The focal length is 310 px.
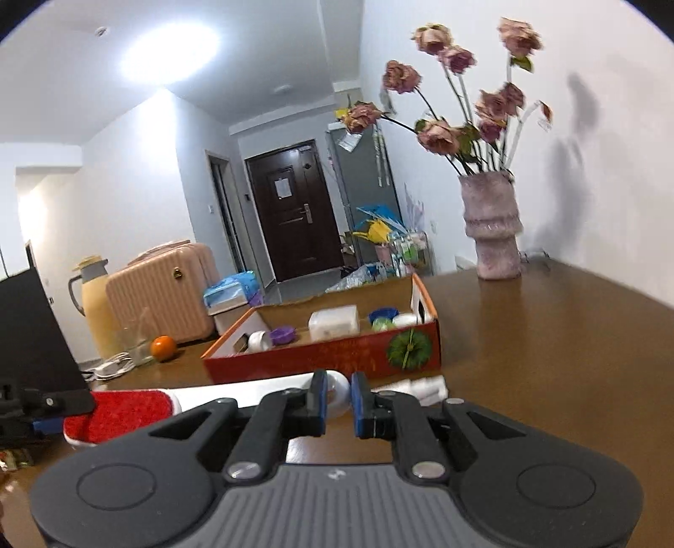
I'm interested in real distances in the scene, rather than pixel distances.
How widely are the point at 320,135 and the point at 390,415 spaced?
16.711ft

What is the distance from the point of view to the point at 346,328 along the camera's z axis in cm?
53.2

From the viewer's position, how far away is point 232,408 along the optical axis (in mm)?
87

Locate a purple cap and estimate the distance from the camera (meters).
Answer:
(282, 334), 0.600 meters

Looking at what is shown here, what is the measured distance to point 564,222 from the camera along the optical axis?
0.596m

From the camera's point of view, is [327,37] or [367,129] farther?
[367,129]

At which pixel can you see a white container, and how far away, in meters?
[333,323], 0.533 meters

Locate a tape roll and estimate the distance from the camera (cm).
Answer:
(259, 341), 53.0 cm

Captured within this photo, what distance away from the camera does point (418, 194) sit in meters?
2.145

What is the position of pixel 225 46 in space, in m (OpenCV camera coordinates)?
(-1.006, -2.284, 1.933)

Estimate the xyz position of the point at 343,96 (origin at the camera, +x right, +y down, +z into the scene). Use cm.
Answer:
(5.5, -257.1, 326.4)

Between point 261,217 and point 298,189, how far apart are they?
2.422 ft

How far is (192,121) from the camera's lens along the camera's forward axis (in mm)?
2899

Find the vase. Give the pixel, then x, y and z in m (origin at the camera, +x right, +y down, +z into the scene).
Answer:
(492, 226), at (0.326, -0.163, 0.593)

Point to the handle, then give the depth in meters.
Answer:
(337, 394), 0.139 meters

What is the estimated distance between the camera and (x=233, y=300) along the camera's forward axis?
0.678 m

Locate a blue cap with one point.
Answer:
[383,315]

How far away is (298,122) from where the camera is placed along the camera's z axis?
433.7cm

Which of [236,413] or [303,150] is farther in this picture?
[303,150]

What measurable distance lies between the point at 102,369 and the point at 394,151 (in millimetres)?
2703

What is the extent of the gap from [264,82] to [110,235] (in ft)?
8.202

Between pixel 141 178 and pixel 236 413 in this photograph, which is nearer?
pixel 236 413

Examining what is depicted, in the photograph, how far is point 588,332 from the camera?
1.109 feet
